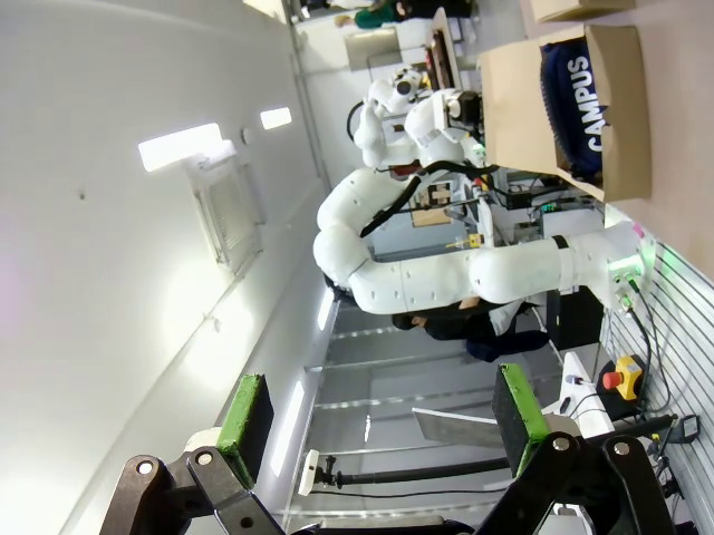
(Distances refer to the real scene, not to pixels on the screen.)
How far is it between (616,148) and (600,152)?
9.2 centimetres

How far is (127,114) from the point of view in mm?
1869

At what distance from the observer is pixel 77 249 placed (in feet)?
4.889

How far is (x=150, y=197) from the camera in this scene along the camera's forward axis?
2056 millimetres

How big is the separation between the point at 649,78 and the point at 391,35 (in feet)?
18.574

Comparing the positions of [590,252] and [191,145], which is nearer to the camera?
[590,252]

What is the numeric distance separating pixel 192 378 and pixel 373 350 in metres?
2.463

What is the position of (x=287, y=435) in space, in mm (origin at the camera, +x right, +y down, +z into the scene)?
(-581, 1328, 3180)

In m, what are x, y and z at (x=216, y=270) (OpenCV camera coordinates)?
(-0.968, -0.038, 2.705)

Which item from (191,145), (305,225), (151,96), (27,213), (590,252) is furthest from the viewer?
(305,225)

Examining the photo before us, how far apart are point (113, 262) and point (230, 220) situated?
1351mm

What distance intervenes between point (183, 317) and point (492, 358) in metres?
2.191

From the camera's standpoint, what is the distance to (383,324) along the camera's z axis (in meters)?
4.821

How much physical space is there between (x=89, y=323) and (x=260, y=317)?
1.841 meters

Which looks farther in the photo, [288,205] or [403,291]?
[288,205]

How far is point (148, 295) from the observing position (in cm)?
196.7

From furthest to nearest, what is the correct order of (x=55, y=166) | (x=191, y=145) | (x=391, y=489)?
(x=391, y=489) > (x=191, y=145) > (x=55, y=166)

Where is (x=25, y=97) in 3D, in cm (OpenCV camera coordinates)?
(-137.6, -74.0, 115.6)

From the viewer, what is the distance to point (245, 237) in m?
3.232

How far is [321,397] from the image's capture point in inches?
152.37

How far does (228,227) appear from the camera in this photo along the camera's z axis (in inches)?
115.58

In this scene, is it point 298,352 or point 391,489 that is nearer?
point 391,489

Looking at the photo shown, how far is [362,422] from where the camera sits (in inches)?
137.23
